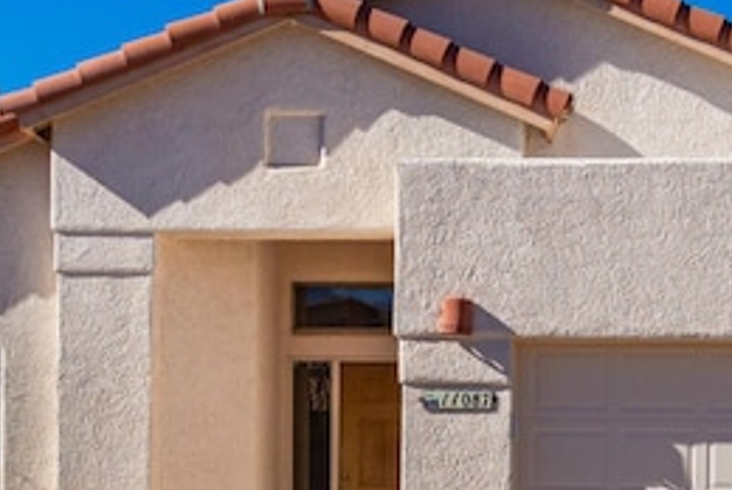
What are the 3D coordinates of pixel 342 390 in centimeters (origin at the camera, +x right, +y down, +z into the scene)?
(-20, 123, 1398)

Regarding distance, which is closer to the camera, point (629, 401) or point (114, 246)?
point (629, 401)

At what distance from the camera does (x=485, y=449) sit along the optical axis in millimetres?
10733

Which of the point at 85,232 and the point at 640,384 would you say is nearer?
the point at 640,384

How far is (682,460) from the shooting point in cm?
1074

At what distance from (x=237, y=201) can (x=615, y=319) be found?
11.0ft

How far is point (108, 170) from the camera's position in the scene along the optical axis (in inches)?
507

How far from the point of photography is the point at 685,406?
424 inches

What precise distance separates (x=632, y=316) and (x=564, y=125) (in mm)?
3070

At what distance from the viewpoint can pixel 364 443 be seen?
13.9 metres

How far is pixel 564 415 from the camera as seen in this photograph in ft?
35.7

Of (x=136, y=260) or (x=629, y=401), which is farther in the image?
(x=136, y=260)

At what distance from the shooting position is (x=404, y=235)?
11.0m

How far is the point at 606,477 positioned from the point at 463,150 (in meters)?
2.85

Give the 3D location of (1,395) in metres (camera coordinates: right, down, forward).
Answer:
(-2.89, 1.20, 13.32)

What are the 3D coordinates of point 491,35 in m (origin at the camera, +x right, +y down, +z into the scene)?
(1.07, -1.78, 13.95)

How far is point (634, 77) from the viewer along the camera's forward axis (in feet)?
44.5

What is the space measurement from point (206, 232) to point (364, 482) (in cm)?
271

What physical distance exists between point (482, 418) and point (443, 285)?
92 cm

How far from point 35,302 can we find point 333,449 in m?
2.74

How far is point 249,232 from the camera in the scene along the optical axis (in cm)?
1266
